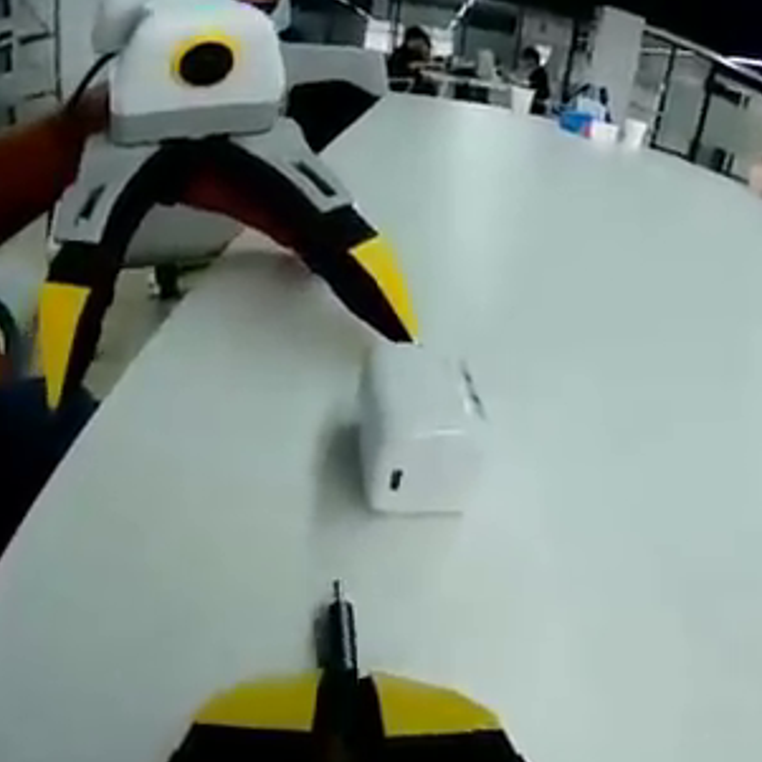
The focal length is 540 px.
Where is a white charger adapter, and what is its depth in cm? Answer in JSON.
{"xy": [421, 398], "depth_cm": 16.0}
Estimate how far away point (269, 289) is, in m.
0.29
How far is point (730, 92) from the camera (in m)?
3.99
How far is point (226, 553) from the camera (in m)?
0.16
